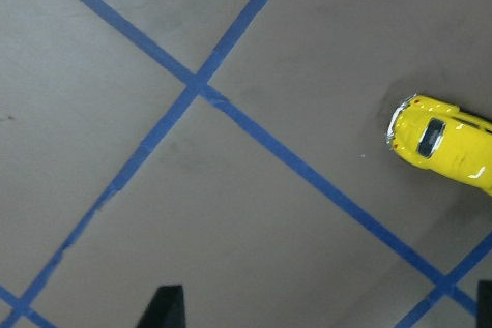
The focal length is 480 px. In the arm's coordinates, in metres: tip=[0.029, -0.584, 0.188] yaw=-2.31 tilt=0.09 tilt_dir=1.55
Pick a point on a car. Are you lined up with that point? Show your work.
Car: at (433, 135)
Spot straight below the gripper: (327, 160)
Offset right in the picture ~ 0.068 m
Offset up in the picture ~ 0.024 m
Picture right, in the arm's axes = (cos(yaw), sin(yaw)) = (cos(-2.31), sin(-2.31)) = (-0.674, -0.739)
Picture up, in the arm's axes = (-sin(yaw), cos(yaw)) = (0.739, -0.674)
Move = offset right * picture right + offset up * picture up = 0.068 * (-0.674, -0.739) + 0.024 * (0.739, -0.674) = (-0.028, -0.066) m
Target = tip + move = (0.029, -0.584) + (-0.028, -0.066) = (0.001, -0.650) m
Distance to move = sqrt((-0.028)**2 + (-0.066)**2) = 0.072 m
Lined up (within 0.02 m)? 0.072 >= 0.02, so no
